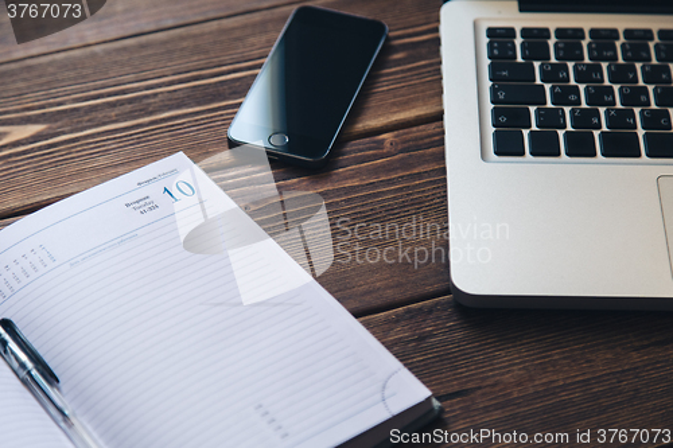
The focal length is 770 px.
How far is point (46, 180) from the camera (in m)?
0.436
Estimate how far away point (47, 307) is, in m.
0.373
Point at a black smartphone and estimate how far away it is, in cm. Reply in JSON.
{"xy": [308, 85], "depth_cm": 45.0}
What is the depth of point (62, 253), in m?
0.387
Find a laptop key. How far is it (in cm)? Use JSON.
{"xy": [518, 94], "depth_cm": 42.4}
